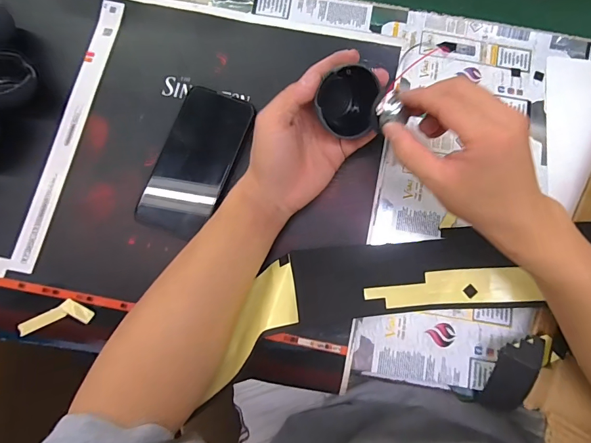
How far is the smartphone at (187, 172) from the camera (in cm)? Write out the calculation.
Opposite edges: (225, 94), (165, 231)
True size across the line of sight ≈ 14.9 cm
Apparent size = √((225 − 165)² + (231 − 94)²) = 150 px
Focal length ≈ 380 px
Distance from the camera = focal length × true size / apparent size = 380 × 14.9 / 150 = 37.7 cm
